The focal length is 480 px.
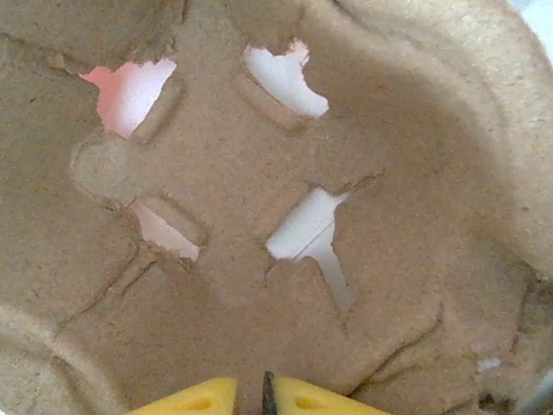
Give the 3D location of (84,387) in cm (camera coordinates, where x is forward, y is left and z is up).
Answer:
(9.5, 4.0, -3.7)

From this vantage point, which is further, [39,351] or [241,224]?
[241,224]

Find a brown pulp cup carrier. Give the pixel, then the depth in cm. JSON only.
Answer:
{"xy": [228, 173], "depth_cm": 12.0}

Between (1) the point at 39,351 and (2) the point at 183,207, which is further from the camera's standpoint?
(2) the point at 183,207

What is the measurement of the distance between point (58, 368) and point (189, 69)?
7.5 cm

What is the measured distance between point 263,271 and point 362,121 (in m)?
0.045

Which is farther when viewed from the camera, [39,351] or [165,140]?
[165,140]

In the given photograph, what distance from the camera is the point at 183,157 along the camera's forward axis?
12.1cm

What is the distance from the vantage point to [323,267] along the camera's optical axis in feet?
0.402

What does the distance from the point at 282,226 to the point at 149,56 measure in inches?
2.15

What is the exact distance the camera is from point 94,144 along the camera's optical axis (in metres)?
0.120

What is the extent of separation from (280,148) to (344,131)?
0.053 ft

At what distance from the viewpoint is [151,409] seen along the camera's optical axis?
0.073 m

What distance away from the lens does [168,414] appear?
7.2cm

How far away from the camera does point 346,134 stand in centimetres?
11.1

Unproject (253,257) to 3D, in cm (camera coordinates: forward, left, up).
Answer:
(12.3, 0.6, -1.3)

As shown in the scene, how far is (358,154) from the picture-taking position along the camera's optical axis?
0.362 ft

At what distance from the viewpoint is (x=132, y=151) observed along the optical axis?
12.1cm
